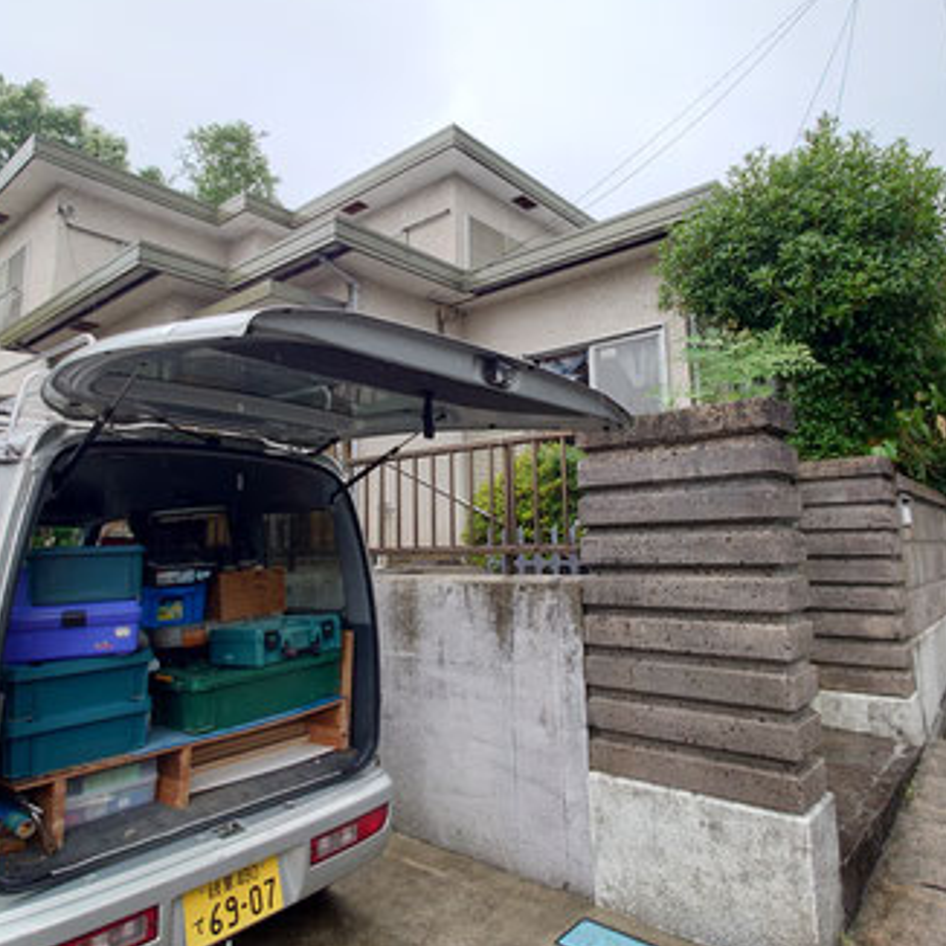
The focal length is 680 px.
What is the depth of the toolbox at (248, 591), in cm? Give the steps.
Opposite edges: (211, 594), (286, 594)
Real span ≈ 33.3 cm
Span in the image = 286 - 211 = 75 px
Depth = focal length · real span / span in the image = 680 · 33.3 / 75 = 301.9 cm
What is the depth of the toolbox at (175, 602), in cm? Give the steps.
Opposite edges: (143, 608), (207, 601)
Real span ≈ 26.0 cm
Span in the image = √((207 - 143)² + (608 - 601)²) = 64 px
Depth = focal length · real span / span in the image = 680 · 26.0 / 64 = 276.2 cm
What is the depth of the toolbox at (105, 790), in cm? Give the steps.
Opposite edges: (65, 807), (158, 778)
Real span ≈ 32.7 cm
Span in the image = √((158 - 65)² + (807 - 778)²) = 97 px
Depth = focal length · real span / span in the image = 680 · 32.7 / 97 = 229.2 cm
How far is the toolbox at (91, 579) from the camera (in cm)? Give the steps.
Opposite edges: (25, 578), (143, 573)
Real span ≈ 38.5 cm
Span in the image = √((143 - 25)² + (578 - 573)²) = 118 px
Depth = focal length · real span / span in the image = 680 · 38.5 / 118 = 221.9 cm
